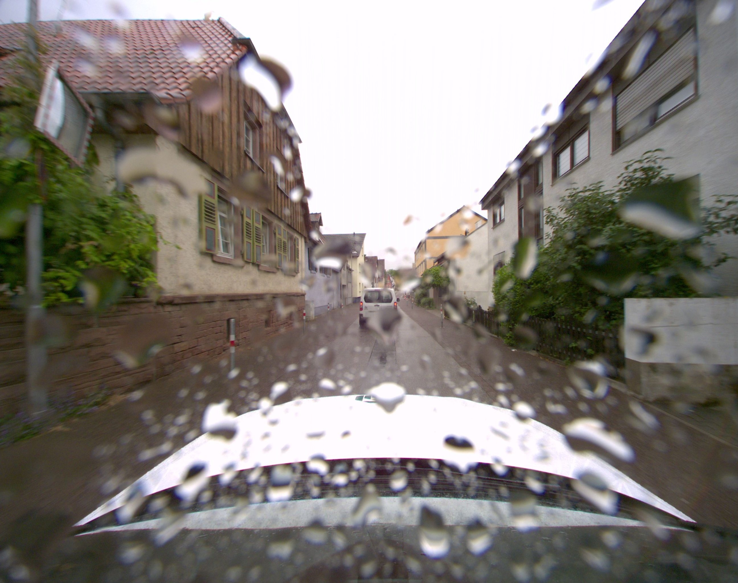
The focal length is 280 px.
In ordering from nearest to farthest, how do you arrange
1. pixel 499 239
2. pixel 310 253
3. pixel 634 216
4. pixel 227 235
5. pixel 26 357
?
pixel 26 357
pixel 634 216
pixel 227 235
pixel 499 239
pixel 310 253

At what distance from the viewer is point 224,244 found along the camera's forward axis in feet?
22.4

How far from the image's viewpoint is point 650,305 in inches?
147

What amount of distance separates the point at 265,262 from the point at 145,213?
5.41 m

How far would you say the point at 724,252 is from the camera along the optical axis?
13.2ft

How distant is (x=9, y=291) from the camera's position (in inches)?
173

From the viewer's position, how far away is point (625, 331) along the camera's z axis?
153 inches

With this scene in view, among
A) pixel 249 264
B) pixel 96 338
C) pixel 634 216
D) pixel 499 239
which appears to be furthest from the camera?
pixel 499 239

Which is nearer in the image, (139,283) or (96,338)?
(96,338)

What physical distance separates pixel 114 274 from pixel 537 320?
747cm

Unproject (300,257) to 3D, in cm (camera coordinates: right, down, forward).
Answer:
(-337, -144, 1258)

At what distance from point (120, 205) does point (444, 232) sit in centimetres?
3707

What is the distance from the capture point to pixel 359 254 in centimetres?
3819

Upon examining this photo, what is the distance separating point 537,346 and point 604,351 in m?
1.93

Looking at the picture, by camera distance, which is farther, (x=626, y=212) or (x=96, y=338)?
(x=626, y=212)

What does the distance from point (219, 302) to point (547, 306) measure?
7.38m

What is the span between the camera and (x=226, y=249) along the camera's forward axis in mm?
6876

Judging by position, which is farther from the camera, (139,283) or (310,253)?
(310,253)

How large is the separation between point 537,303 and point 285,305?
26.4ft

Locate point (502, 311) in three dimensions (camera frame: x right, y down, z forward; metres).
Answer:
(3.46, 0.58, 7.44)

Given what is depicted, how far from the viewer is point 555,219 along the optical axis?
5.34 metres

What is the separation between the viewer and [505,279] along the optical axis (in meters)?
7.08

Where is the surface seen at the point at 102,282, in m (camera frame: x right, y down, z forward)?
(-3.46, -0.09, 3.52)
